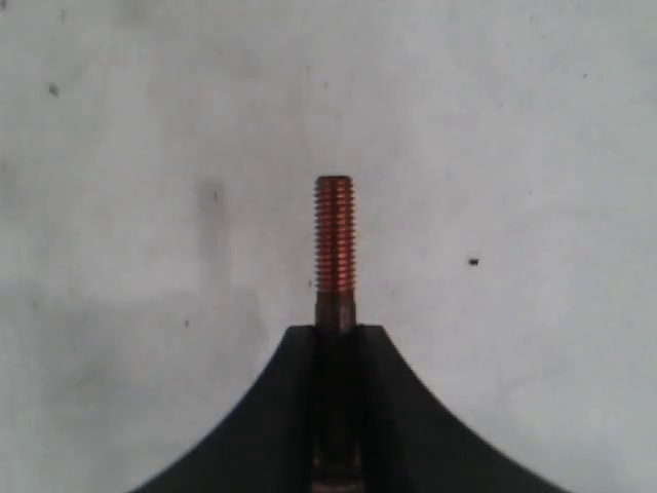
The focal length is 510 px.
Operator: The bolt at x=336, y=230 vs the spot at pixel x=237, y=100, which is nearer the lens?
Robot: Comparing the bolt at x=336, y=230 and the spot at pixel x=237, y=100, the smaller distance from the camera belongs to the bolt at x=336, y=230.
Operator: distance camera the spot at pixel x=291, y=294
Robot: From where the picture was taken, the spot at pixel x=291, y=294 is about 18.2 cm away.
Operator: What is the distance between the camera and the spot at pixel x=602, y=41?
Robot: From where the picture was taken, the spot at pixel x=602, y=41 is about 21.4 cm away.
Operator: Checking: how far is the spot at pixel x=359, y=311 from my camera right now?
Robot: The spot at pixel x=359, y=311 lies at roughly 18.7 cm from the camera.
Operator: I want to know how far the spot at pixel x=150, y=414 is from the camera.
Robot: The range from the camera to the spot at pixel x=150, y=414 is 16.9 cm.
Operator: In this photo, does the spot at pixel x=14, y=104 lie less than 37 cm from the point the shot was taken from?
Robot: Yes
